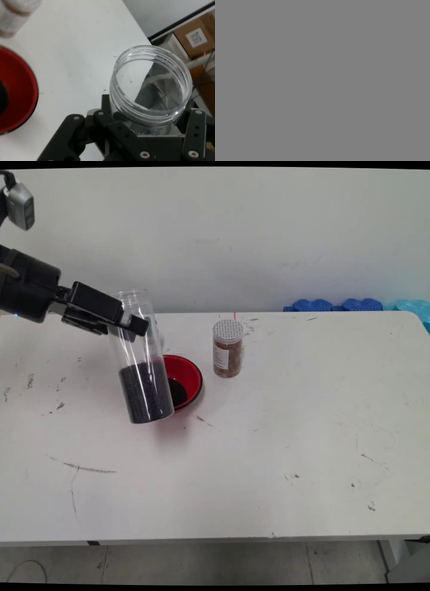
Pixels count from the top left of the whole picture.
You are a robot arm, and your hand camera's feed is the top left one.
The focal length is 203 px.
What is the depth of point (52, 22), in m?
0.525
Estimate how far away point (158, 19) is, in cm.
119.0
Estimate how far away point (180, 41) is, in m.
1.345
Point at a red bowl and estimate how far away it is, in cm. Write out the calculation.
Position in the image: (16, 94)
Edges: (19, 56), (19, 126)
Apparent span = 126 - 56 = 70 px
True span ≈ 12.5 cm
Depth = focal length × true span / apparent span = 203 × 12.5 / 70 = 36.2 cm
